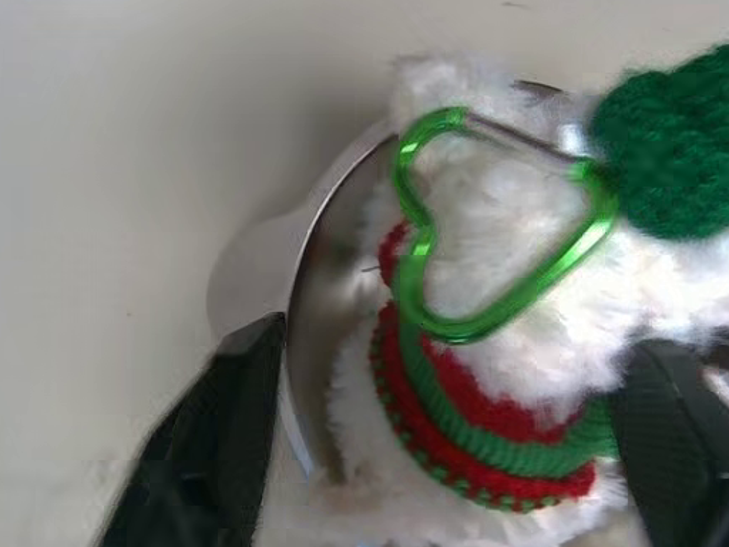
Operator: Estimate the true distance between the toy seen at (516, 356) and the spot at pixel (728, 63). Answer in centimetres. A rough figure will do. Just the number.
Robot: 6
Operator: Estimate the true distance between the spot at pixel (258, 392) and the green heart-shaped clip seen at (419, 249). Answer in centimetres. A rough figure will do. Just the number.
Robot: 4
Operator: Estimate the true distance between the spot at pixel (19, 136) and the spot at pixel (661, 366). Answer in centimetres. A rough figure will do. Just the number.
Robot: 25
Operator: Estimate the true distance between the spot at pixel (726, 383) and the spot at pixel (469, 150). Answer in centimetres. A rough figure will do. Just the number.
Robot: 8
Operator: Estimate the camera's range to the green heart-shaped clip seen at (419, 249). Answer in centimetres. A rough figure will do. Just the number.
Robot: 10
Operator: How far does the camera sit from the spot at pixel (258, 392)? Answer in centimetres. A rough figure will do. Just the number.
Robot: 9
